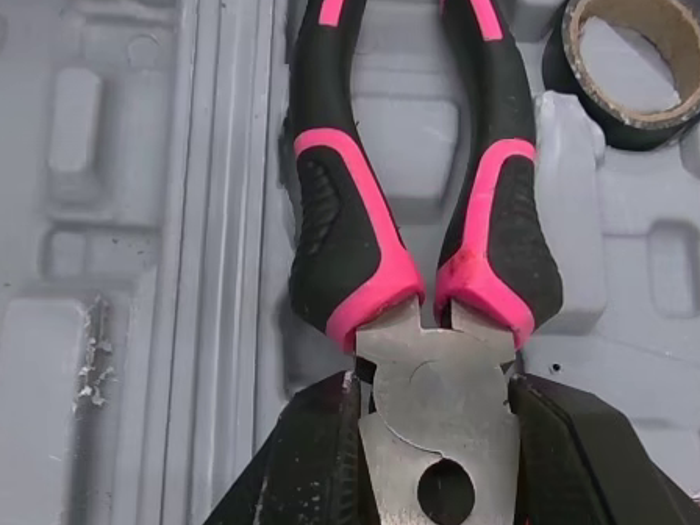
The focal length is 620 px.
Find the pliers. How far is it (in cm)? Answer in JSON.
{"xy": [439, 428], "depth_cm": 9.1}
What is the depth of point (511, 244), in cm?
10.8
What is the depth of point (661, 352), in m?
0.13
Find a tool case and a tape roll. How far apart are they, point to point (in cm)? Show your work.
Tool case: at (99, 346), depth ≈ 11.6 cm
Tape roll: at (636, 3), depth ≈ 15.0 cm
Offset across the image ≈ 14.4 cm
Depth offset = 15.0 − 11.6 = 3.4 cm
Total distance = √(offset across the image² + depth offset²) = √(14.4² + 3.4²) = 14.8 cm
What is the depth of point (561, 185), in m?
0.14
